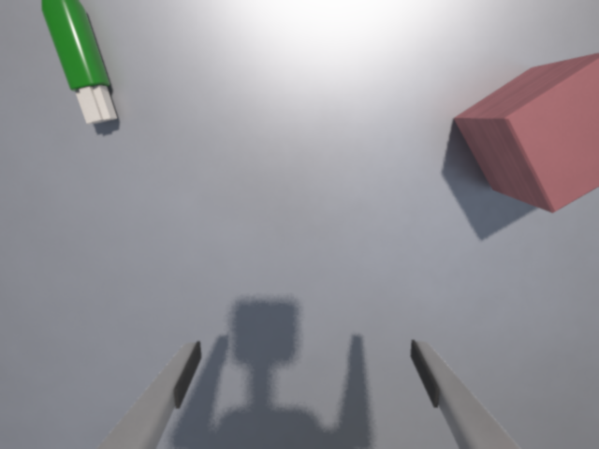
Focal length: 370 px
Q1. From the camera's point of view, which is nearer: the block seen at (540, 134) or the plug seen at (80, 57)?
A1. The block.

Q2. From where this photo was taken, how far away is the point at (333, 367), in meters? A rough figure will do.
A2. Estimated at 0.22 m.

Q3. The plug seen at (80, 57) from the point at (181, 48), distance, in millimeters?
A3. Approximately 43 mm.

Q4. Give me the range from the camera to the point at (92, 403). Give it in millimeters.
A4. I'd say 229 mm.

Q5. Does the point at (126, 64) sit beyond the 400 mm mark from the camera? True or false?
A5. false

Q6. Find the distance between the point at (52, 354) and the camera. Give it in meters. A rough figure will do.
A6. Approximately 0.22 m.

